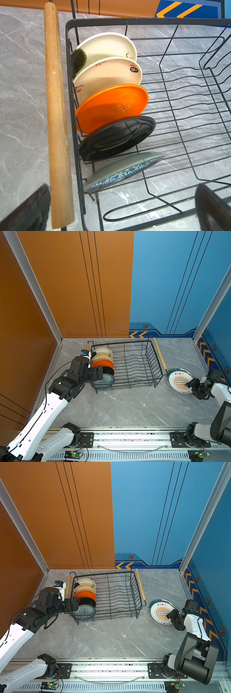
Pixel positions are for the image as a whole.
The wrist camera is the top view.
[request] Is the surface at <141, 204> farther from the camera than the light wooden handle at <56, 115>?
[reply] Yes.
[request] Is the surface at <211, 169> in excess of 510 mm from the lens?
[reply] No.
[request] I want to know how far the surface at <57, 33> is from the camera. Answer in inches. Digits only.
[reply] 7.6
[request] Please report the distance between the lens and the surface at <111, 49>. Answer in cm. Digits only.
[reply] 30.3
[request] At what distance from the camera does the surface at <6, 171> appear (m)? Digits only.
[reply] 0.311
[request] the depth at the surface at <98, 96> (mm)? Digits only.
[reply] 236
